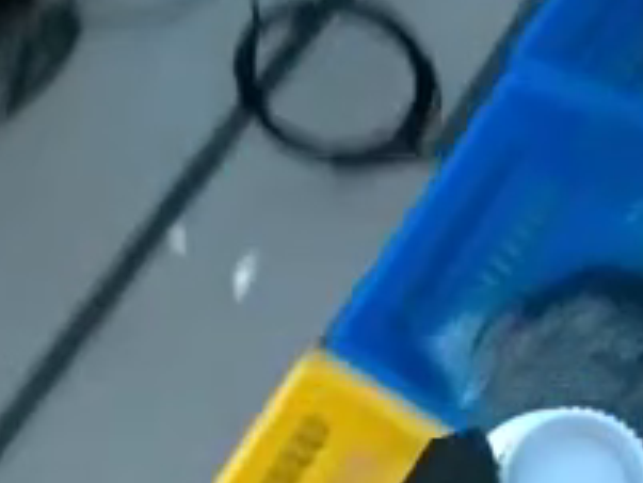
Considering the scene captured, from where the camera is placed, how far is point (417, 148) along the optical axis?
156.2 cm

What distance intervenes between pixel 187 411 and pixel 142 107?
644 mm

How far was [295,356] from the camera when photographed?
4.924 ft

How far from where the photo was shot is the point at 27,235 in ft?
6.397

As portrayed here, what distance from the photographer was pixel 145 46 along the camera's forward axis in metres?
2.038

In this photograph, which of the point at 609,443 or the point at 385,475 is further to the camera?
the point at 385,475

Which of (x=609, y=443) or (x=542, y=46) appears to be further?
(x=542, y=46)

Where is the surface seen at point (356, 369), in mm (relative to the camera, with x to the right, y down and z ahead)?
(11, 39, 316)

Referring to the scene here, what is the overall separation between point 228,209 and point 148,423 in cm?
36.3

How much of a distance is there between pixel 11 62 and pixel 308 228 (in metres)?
0.960

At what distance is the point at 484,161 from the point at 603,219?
0.049 m

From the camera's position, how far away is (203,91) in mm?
1888

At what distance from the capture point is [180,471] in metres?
1.511

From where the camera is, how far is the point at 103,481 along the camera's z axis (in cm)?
158.1

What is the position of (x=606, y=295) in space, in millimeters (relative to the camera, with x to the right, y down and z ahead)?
(85, 16, 299)

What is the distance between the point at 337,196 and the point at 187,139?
369 mm

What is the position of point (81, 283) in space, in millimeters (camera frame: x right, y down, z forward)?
(-394, 72, 1814)

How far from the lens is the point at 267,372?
151.1 centimetres

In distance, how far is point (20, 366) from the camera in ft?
5.889

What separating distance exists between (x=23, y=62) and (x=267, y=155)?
75.0 cm
